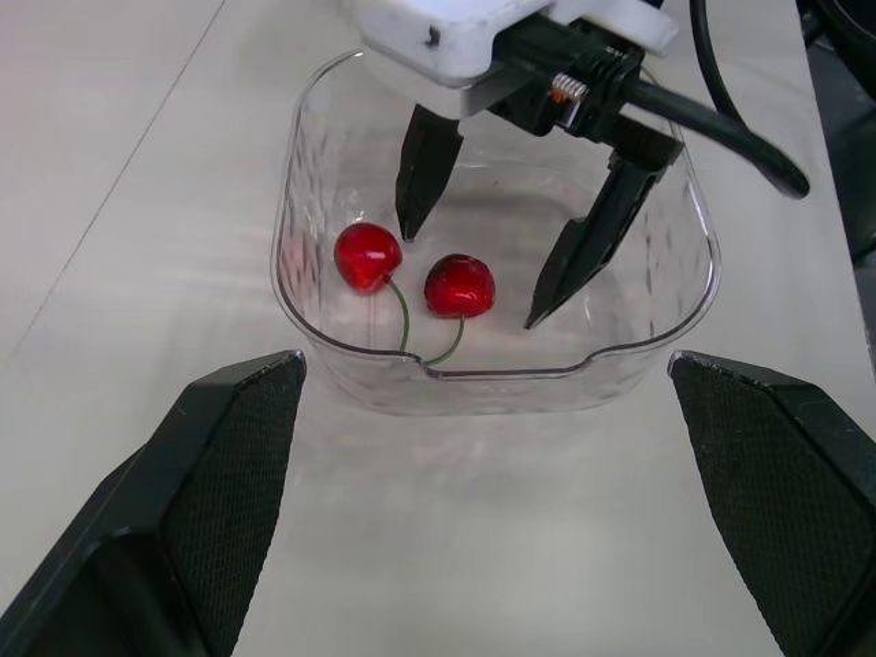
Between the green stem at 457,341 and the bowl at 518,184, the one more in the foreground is the green stem.
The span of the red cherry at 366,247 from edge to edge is 3.0 cm.
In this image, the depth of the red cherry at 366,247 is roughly 24.2 cm.
